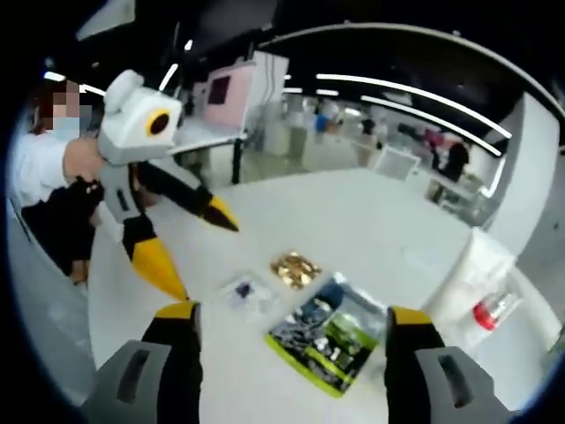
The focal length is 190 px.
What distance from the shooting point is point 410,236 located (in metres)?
0.437

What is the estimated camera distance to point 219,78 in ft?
1.669

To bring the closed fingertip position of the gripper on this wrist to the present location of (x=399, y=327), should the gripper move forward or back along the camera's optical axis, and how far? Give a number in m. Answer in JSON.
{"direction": "back", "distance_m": 0.055}

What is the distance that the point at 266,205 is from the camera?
1.490 ft

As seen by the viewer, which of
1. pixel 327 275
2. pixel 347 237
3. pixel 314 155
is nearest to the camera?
pixel 327 275

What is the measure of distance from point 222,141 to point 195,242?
30.9cm

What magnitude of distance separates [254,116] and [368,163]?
257.0cm

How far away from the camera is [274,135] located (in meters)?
3.286

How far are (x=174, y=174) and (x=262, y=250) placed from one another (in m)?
0.194

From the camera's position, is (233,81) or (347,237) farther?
(233,81)

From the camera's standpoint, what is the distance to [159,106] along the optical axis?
0.104m

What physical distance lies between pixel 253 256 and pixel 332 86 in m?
4.571

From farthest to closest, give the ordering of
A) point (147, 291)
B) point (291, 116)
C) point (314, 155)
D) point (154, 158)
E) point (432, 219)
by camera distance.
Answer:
point (291, 116) → point (314, 155) → point (432, 219) → point (147, 291) → point (154, 158)

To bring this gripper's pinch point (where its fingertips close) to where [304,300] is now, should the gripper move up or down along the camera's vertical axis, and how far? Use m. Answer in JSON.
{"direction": "down", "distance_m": 0.056}

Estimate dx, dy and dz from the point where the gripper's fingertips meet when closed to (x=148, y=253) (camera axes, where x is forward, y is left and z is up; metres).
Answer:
(-0.033, 0.106, 0.034)

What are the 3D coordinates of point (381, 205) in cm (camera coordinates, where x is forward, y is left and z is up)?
(57.7, -29.5, 5.0)

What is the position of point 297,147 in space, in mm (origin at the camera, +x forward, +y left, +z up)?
(3169, -81, 1293)

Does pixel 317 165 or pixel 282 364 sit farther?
pixel 317 165

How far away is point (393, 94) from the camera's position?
295.5 cm

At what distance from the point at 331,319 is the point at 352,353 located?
2.23 inches

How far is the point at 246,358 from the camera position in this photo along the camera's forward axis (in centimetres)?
16.2

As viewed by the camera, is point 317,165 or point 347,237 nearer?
point 347,237

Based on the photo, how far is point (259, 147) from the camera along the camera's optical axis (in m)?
3.576

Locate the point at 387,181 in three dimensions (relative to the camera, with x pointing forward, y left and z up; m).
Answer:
(0.863, -0.480, 0.200)

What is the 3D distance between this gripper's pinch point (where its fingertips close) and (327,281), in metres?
0.163

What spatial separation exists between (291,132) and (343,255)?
3201mm

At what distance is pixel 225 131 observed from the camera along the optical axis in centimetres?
51.5
